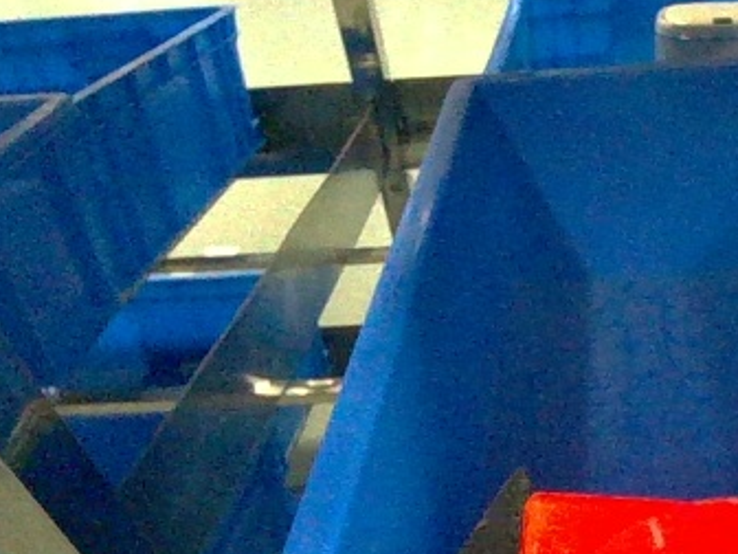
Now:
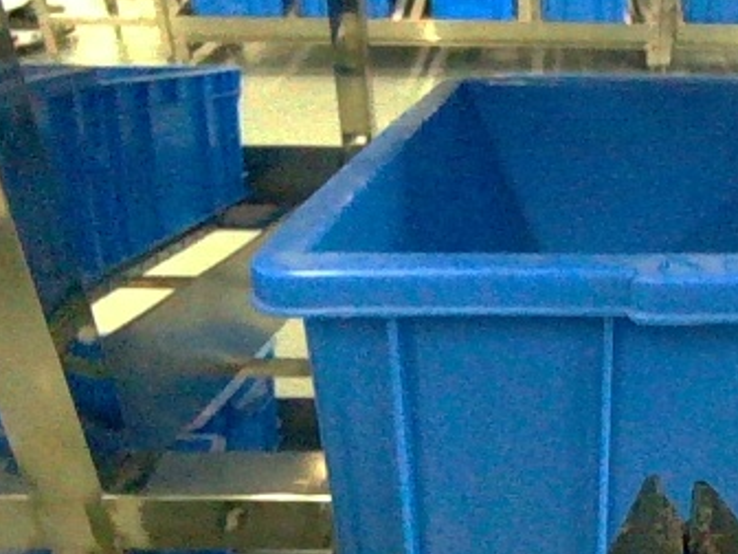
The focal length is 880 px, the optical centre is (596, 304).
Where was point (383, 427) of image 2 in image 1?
out of view
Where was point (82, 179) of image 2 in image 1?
[82, 211]
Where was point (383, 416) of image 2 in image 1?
out of view
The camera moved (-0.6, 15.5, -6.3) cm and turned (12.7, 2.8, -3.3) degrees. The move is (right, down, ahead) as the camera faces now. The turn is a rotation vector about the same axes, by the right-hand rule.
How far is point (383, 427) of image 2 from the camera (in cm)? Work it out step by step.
Same point in image 1: out of view, so can't triangulate
Depth by eye ≈ 28.3 cm
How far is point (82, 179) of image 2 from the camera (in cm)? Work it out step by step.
Same point in image 1: (82, 211)
Lens distortion: small
Without the rotation = (82, 211) rotated by (-12.7, -2.8, 3.3) degrees = (25, 375)
Parallax in y = 375 − 179 = 196 px
Pixels from centre = 375 − 304 = 71 px
Depth = (focal length × move down − pixels from centre × move ahead) / parallax = (880 × 15.5 − 71 × (-6.3)) / 196 = (13640 − (-447.3)) / 196 = 14087.3 / 196 = 71.9 cm
